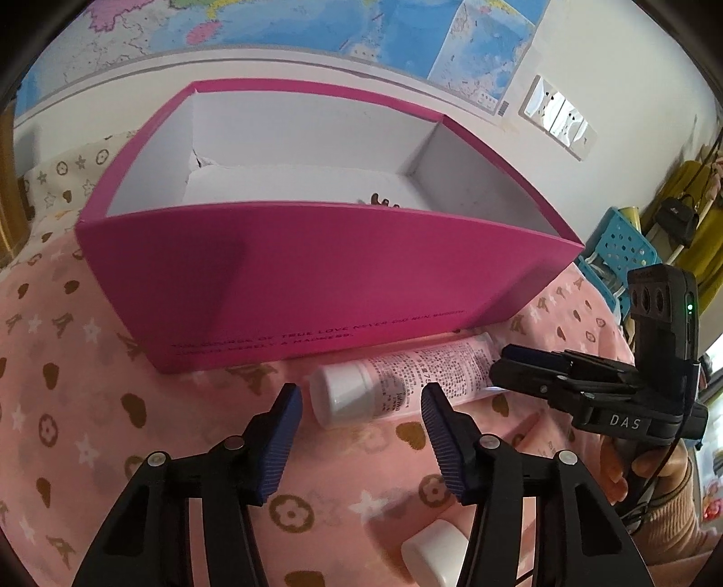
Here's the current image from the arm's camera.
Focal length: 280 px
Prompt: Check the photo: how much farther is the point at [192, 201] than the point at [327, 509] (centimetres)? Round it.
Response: 9 cm

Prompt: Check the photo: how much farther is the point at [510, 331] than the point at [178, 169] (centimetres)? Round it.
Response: 6 cm

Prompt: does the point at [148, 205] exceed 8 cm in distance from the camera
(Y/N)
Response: Y

